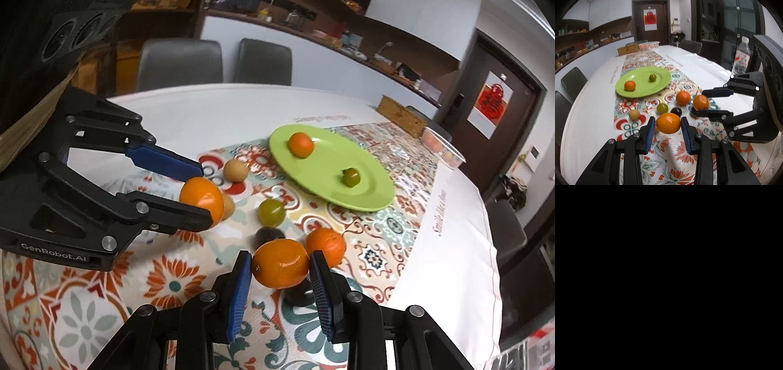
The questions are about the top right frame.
What's the additional depth of the little green fruit at pixel (x=652, y=77) compared with the tan longan-ish ball at pixel (x=634, y=114)?
Options: 0.21 m | 0.12 m
0.12 m

Between the surface at (x=650, y=45) and the green grape-like fruit at pixel (x=662, y=108), how far is it?
Options: 0.54 m | 0.95 m
0.95 m

What's the range from the camera to the small tangerine at pixel (x=630, y=85)?
Options: 0.17 m | 0.27 m
0.27 m

Could you check which is nearer to the camera, the green plate at pixel (x=643, y=92) or the round tangerine at pixel (x=683, y=97)?
Options: the round tangerine | the green plate
the round tangerine

Kindly provide the distance between the round tangerine at pixel (x=683, y=97) and the surface at (x=695, y=51).
Options: 0.21 m | 0.65 m | 0.12 m | 0.37 m
0.65 m

Could you estimate how far the green grape-like fruit at pixel (x=662, y=108) is from the camera?
Options: 0.11 m | 0.04 m | 0.20 m | 0.06 m
0.20 m

